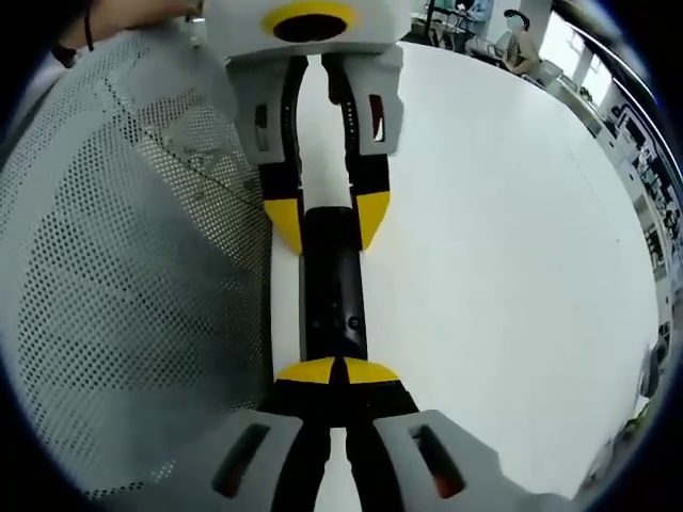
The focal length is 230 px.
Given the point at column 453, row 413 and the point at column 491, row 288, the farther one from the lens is the point at column 491, row 288.
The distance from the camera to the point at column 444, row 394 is 124 millimetres.
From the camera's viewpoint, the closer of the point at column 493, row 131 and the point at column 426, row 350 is the point at column 426, row 350.
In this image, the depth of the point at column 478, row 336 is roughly 138 millimetres.
